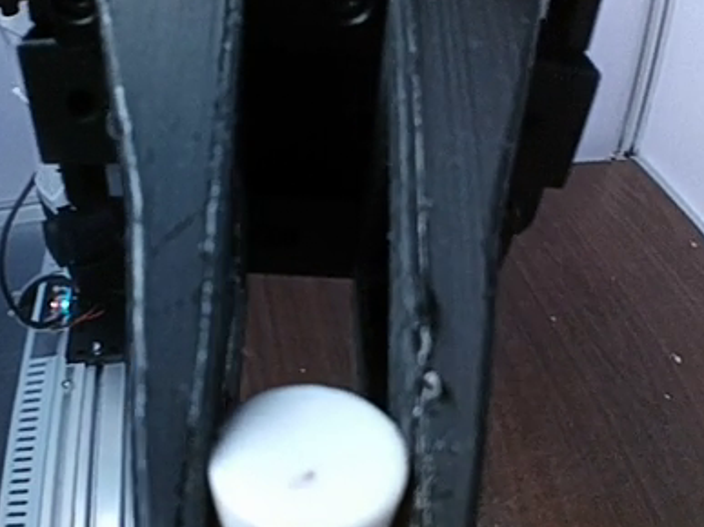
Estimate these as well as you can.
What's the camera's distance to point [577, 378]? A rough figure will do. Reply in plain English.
Relative to the camera, point [577, 378] sits at a depth of 56 centimeters.
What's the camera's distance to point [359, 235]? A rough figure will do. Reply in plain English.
Relative to the camera, point [359, 235] sits at a depth of 11 centimeters.
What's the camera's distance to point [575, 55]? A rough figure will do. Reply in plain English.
Relative to the camera, point [575, 55] sits at a depth of 10 centimeters.
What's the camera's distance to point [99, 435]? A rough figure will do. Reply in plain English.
Relative to the camera, point [99, 435] sits at a depth of 49 centimeters.
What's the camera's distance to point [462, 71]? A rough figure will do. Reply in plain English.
Relative to the camera, point [462, 71] sits at a depth of 6 centimeters.
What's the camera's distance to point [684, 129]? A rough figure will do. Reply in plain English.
Relative to the camera, point [684, 129] sits at a depth of 79 centimeters.
